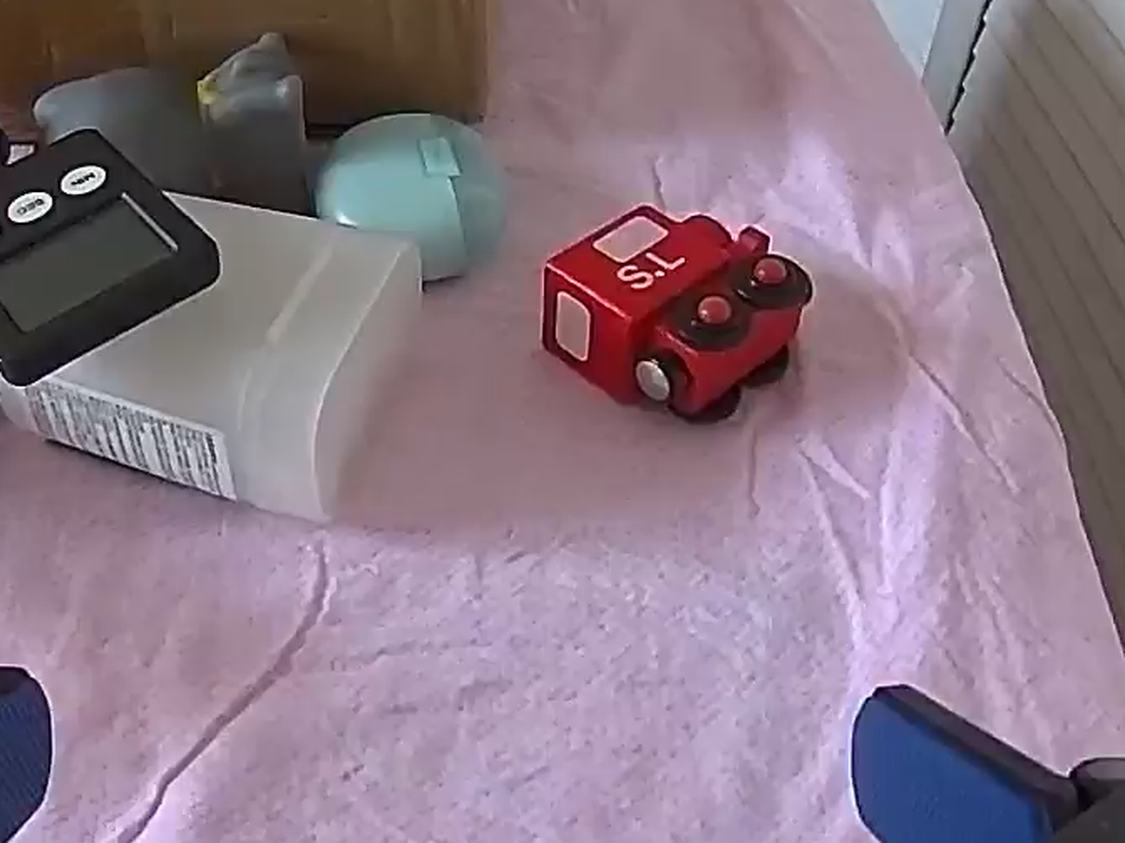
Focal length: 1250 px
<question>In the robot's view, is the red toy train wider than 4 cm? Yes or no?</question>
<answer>Yes</answer>
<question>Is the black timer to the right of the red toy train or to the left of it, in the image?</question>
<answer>Left</answer>
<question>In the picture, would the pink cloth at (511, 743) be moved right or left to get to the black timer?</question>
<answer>Left</answer>
